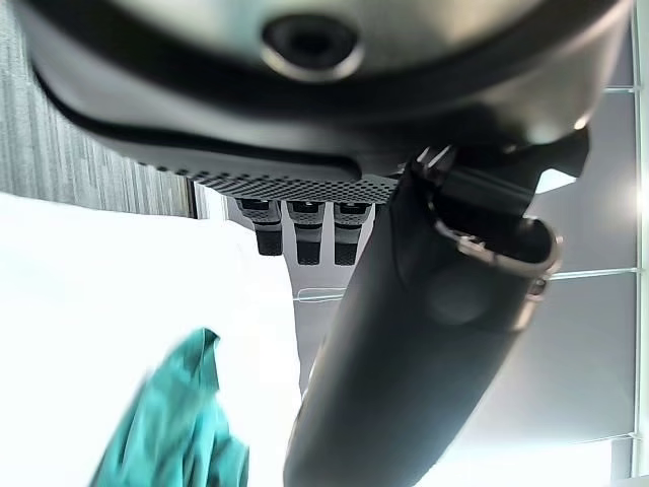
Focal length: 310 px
[request] the camera and point 336,127 less than 9 centimeters apart?
(a) No (b) Yes
[reply] b
[request] Depth-wise, point 25,414 or point 569,388: which comes first?
(a) point 569,388 (b) point 25,414
[reply] b
[request] For this photo, is point 194,459 or point 421,468 closer to the camera?
(a) point 421,468 (b) point 194,459
[reply] a
[request] Is it the case that point 310,461 is closer to the camera than point 21,302?
(a) No (b) Yes
[reply] b
[request] How far would I have to move to get from point 569,388 to point 194,459 in a straight line?
(a) 34.5 centimeters (b) 74.1 centimeters (c) 159.5 centimeters
[reply] c
